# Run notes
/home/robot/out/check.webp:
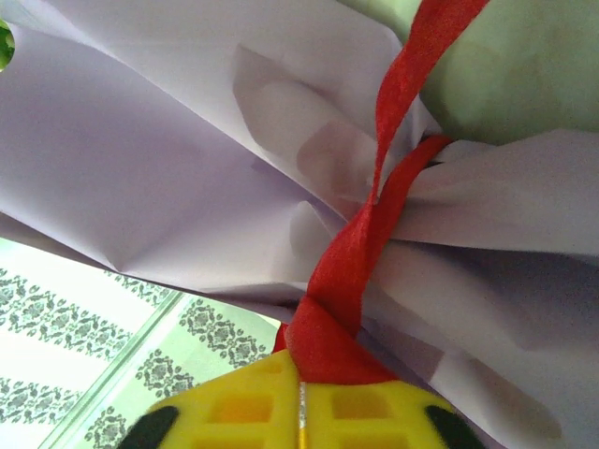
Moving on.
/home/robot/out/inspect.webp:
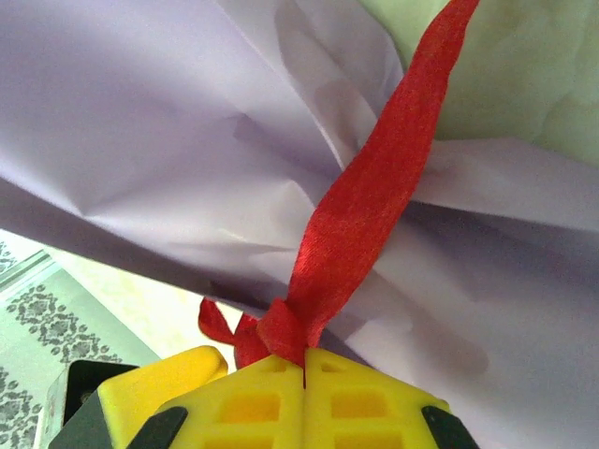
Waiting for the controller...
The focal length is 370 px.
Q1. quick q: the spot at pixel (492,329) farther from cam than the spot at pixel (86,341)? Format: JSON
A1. {"result": false}

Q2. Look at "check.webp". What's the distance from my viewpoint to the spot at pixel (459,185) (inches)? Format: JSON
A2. {"result_in": 3.1}

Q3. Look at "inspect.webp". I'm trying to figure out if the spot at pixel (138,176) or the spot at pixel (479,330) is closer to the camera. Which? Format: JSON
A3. {"result": "spot at pixel (479,330)"}

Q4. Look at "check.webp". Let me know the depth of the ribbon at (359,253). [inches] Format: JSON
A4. {"result_in": 3.0}

